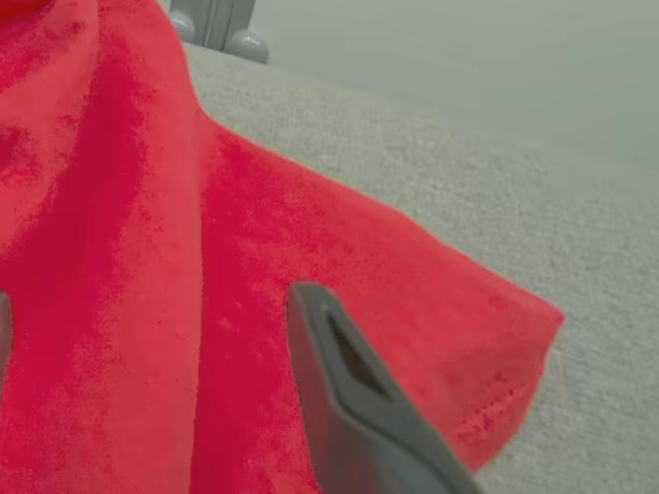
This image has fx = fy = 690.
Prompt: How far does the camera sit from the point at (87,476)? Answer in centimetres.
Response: 13 cm.

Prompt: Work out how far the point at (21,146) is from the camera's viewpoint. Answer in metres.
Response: 0.15 m.

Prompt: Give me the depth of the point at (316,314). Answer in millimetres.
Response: 103 mm.

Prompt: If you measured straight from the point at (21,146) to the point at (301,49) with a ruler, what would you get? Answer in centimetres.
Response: 51 cm.

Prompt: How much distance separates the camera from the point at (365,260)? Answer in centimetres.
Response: 20 cm.

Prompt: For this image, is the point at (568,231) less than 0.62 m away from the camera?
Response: Yes.

